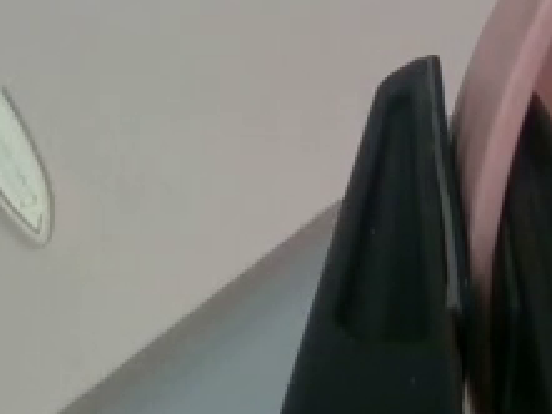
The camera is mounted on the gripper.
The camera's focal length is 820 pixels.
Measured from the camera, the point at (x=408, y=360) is 7.1 cm away.
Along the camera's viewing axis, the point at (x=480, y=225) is 8.5 cm out.
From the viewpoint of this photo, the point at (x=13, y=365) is 34.2 cm away.
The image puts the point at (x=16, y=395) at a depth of 33.3 cm.
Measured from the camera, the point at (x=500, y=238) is 8.6 cm away.
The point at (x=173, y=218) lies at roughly 37.6 cm from the camera.
